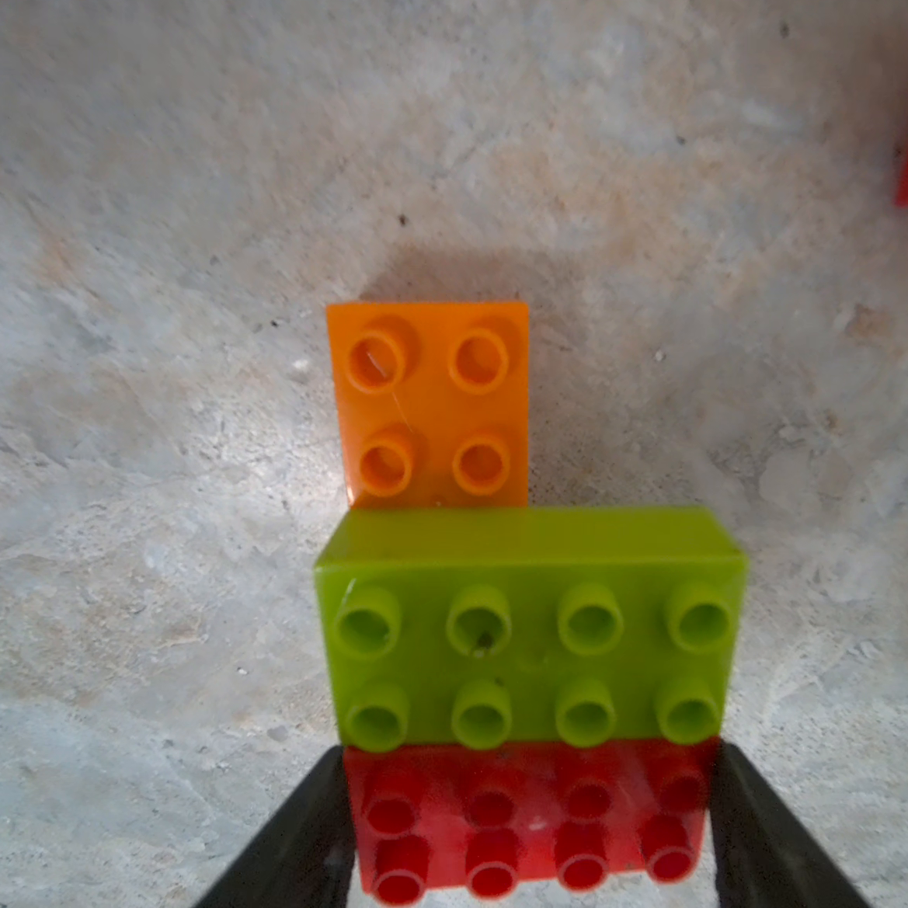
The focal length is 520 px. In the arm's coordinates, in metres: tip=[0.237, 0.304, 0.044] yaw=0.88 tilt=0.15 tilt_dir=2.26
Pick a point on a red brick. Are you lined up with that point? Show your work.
Red brick: pixel (527, 840)
Going straight down, the gripper lands at: (526, 767)
Offset right in the picture ≈ 0.000 m
Offset up in the picture ≈ -0.006 m
Picture right, in the arm's axes = (cos(yaw), sin(yaw)) = (cos(0.88), sin(0.88)) = (0.637, 0.771)
Picture up, in the arm's axes = (-sin(yaw), cos(yaw)) = (-0.771, 0.637)
Move = offset right · picture right + offset up · picture up = 0.000 · (0.637, 0.771) + (-0.006) · (-0.771, 0.637) = (0.005, -0.004) m
Target = tip + move = (0.237, 0.304) + (0.005, -0.004) = (0.242, 0.300) m
Length of the move = √(0.005² + (-0.004)²) = 0.006 m
Lined up (within 0.02 m)? 0.006 < 0.02, so yes
